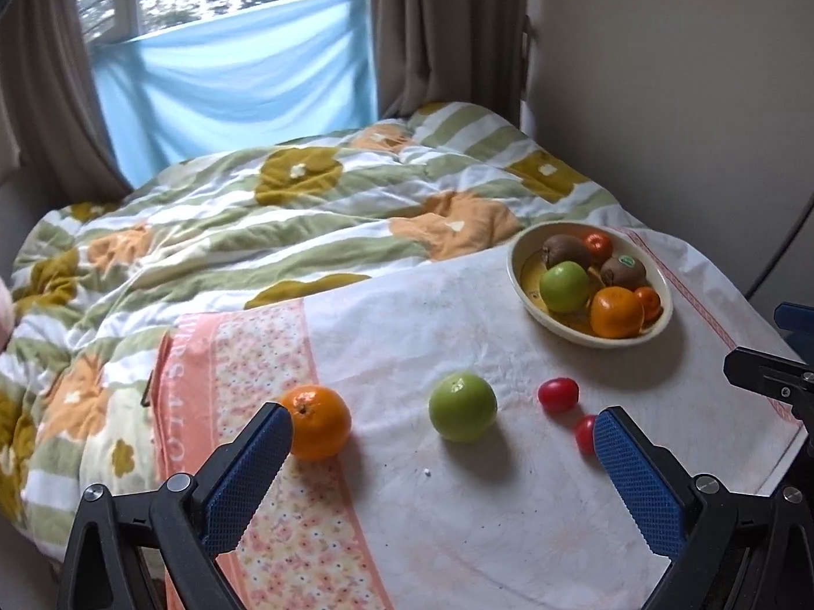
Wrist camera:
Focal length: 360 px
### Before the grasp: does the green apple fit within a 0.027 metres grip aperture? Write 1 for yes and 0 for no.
0

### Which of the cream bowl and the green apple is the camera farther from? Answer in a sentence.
Of the cream bowl and the green apple, the one farther from the camera is the cream bowl.

